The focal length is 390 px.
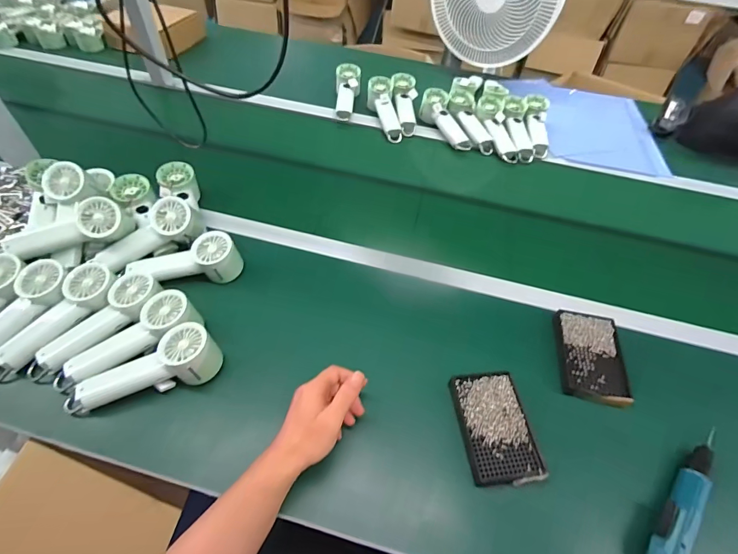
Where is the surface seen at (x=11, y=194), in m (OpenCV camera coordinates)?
(-0.640, -0.147, 0.695)

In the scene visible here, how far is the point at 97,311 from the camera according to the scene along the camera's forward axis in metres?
0.564

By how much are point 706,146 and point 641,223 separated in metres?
0.245

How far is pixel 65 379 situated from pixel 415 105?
0.938m

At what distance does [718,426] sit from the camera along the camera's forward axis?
63.3 cm

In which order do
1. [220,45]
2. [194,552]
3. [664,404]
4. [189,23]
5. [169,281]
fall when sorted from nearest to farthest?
[194,552] < [169,281] < [664,404] < [189,23] < [220,45]

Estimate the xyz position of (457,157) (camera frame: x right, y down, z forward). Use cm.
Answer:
(22.7, -30.7, 99.8)

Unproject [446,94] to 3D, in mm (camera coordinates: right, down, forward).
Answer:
(197, -465, 995)

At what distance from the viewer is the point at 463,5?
106.9 centimetres

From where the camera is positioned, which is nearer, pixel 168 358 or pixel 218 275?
pixel 168 358

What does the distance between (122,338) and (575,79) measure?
110.49 inches

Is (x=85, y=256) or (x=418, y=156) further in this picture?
(x=418, y=156)

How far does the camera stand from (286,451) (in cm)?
43.1

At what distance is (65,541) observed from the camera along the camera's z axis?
1.625ft

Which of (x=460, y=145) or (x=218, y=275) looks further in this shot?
(x=460, y=145)

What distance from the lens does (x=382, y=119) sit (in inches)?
38.78

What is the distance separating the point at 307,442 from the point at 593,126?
112.5 centimetres

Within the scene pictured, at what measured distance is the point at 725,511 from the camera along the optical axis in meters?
0.584

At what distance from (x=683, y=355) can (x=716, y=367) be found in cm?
4.7

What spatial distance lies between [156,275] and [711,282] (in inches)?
51.82

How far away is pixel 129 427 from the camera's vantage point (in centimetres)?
54.2

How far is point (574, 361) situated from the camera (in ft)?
1.937

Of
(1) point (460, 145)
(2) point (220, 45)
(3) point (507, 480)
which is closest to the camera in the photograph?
(3) point (507, 480)
